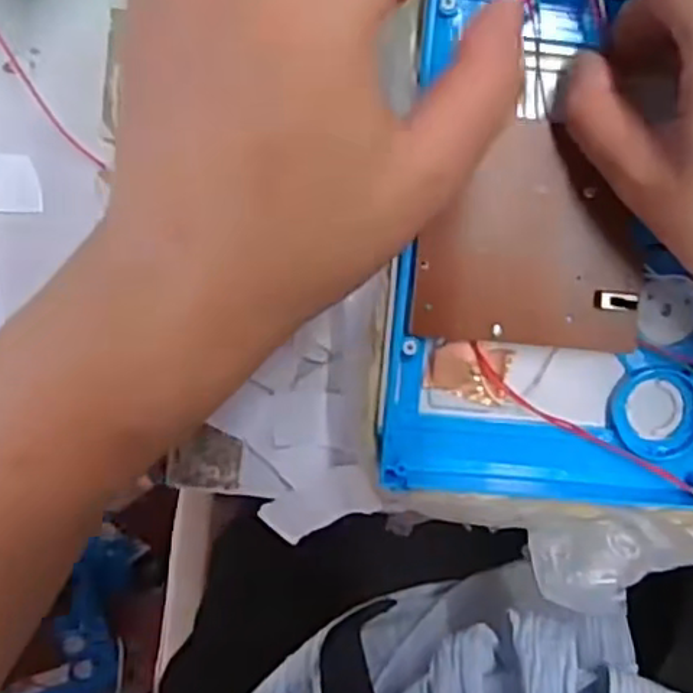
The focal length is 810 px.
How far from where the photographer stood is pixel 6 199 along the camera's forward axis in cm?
28.6

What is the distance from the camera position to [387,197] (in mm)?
193

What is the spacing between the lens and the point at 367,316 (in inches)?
10.35

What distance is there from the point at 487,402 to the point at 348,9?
0.14m

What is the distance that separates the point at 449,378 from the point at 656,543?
0.292 ft

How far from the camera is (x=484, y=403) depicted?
27.3cm

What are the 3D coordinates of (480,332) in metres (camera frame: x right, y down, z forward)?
(0.045, -0.006, 0.261)

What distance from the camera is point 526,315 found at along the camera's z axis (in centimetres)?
25.7

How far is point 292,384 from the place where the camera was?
302 mm

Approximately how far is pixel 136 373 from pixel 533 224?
128 mm

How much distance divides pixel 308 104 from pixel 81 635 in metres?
0.95

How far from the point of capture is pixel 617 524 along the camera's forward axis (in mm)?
270

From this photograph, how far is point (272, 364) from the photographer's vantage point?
30.2cm

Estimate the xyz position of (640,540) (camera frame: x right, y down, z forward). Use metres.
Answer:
(0.100, 0.064, 0.269)

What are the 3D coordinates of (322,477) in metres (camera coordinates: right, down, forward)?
(-0.007, 0.046, 0.307)

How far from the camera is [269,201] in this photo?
185mm

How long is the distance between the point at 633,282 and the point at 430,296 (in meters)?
0.07
